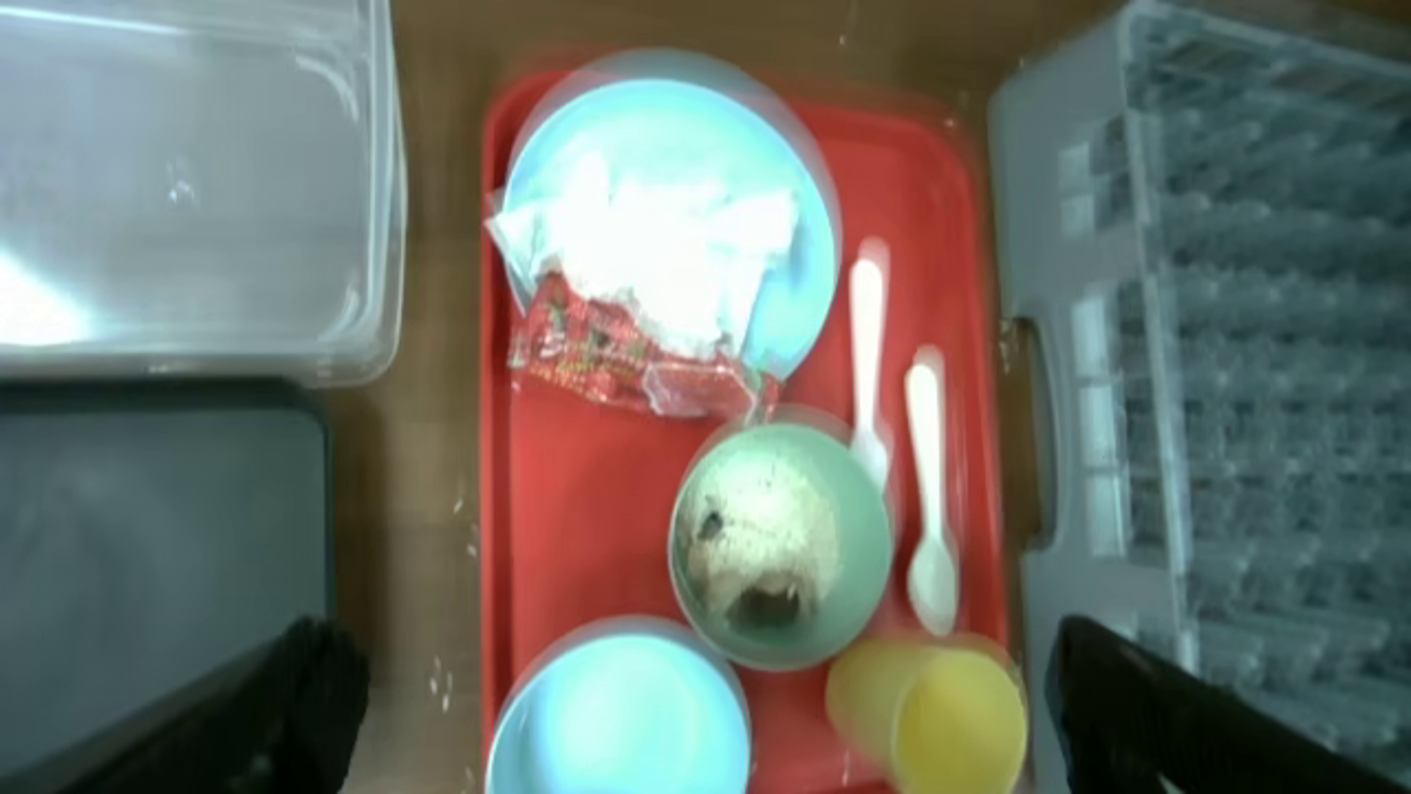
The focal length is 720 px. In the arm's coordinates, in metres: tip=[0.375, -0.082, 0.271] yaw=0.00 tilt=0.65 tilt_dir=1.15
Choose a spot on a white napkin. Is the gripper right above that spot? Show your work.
White napkin: pixel (662, 232)
Spot straight below the gripper: (537, 533)
Error right in the image ≈ 0.059 m
Error up in the image ≈ 0.161 m
Image right, in the arm's axes = (cos(yaw), sin(yaw)) = (cos(0.00), sin(0.00)) = (1.000, 0.000)
Image up, in the arm's axes = (-sin(yaw), cos(yaw)) = (0.000, 1.000)
Move = error right × image right + error up × image up = 0.059 × (1.000, 0.000) + 0.161 × (0.000, 1.000) = (0.059, 0.161) m
Goal = tip + move = (0.375, -0.082) + (0.059, 0.161) = (0.434, 0.079) m
Distance to move = √(0.059² + 0.161²) = 0.171 m
Lined up (within 0.02 m)? 0.171 ≥ 0.02, so no
